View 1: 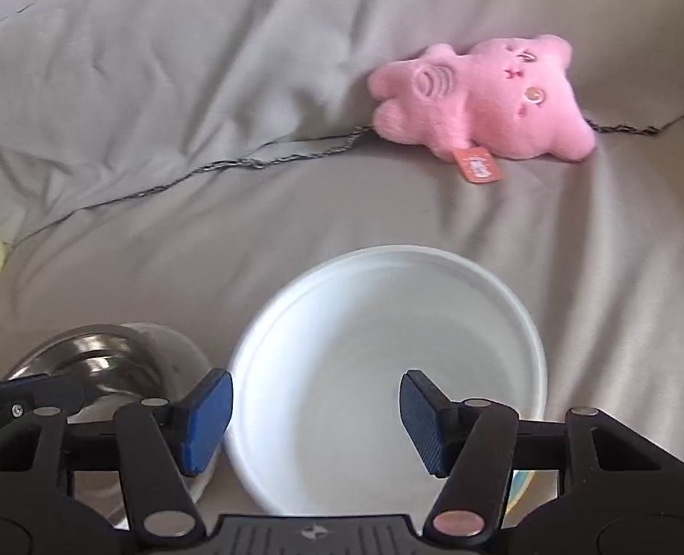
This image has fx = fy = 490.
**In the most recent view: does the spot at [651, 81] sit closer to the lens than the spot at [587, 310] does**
no

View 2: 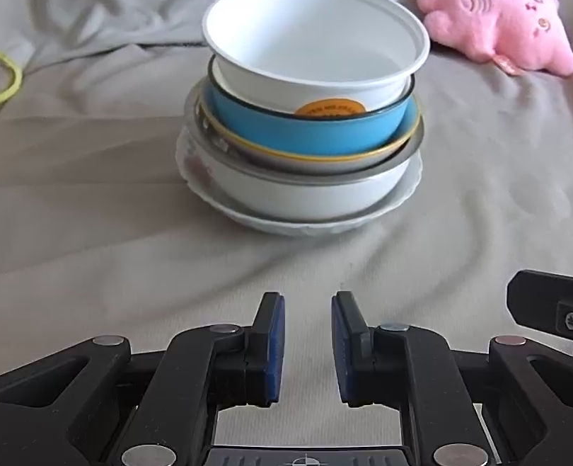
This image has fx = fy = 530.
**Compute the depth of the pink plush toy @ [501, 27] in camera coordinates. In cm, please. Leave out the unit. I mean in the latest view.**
65.7

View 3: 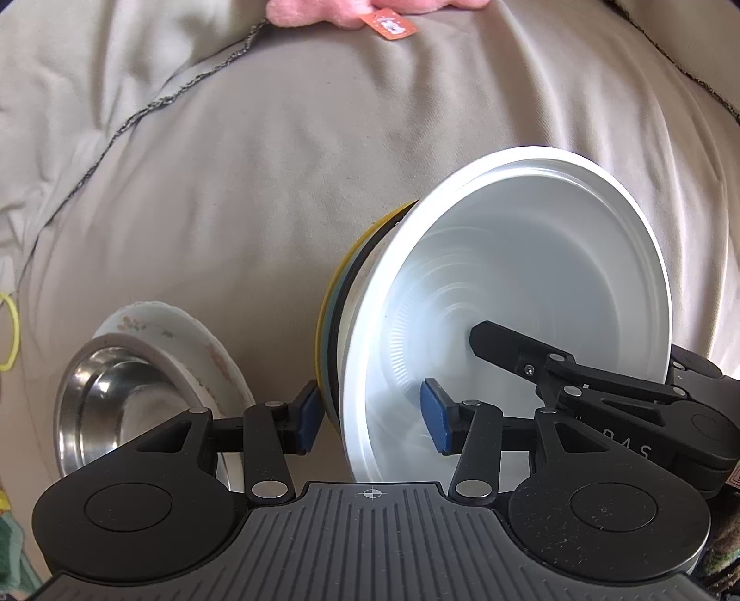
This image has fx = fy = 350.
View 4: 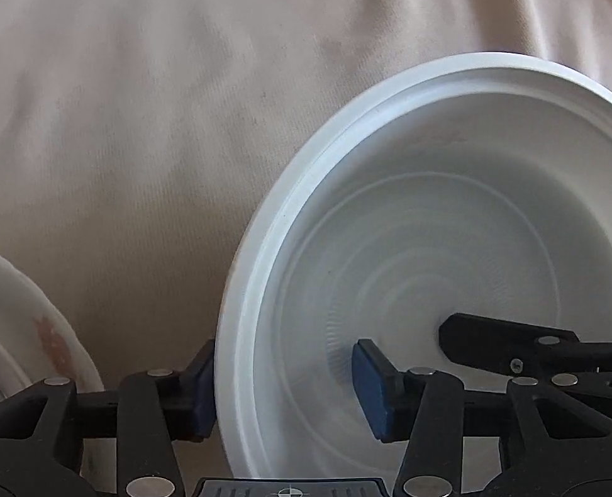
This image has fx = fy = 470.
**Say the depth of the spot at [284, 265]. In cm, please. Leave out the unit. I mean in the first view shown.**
44.2

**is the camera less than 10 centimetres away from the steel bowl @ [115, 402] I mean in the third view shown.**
no

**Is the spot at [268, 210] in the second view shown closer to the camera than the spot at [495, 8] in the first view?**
yes

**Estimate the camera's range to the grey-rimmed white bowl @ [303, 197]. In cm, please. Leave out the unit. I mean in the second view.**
33.3

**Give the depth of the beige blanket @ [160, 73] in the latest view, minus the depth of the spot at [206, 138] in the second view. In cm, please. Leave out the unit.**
-11.2

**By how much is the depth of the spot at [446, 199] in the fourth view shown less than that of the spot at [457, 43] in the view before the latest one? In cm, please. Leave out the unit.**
10.4

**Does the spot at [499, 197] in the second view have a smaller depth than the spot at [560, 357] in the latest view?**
no

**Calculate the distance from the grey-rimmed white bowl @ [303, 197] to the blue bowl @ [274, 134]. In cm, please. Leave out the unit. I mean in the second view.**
4.6

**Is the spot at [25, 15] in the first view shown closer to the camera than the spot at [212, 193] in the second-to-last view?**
no

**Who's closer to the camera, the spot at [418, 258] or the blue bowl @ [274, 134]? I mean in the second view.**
blue bowl @ [274, 134]

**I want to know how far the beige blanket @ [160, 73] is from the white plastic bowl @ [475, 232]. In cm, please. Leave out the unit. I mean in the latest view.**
17.6

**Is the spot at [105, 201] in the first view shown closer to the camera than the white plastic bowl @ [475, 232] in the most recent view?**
no

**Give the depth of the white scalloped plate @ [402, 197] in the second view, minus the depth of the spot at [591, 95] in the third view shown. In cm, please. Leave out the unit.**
13.3

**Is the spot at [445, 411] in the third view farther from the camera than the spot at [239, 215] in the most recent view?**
no

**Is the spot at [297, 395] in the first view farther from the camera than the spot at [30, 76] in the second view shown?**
no

